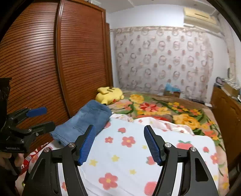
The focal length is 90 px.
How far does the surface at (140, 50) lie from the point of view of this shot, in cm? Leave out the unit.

172.3

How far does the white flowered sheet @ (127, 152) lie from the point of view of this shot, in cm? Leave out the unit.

25.1

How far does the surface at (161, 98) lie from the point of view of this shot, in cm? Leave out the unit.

118.0

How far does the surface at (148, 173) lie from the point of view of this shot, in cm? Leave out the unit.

18.3

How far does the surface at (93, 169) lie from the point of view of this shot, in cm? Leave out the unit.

19.5

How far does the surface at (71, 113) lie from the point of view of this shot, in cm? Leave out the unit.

79.9

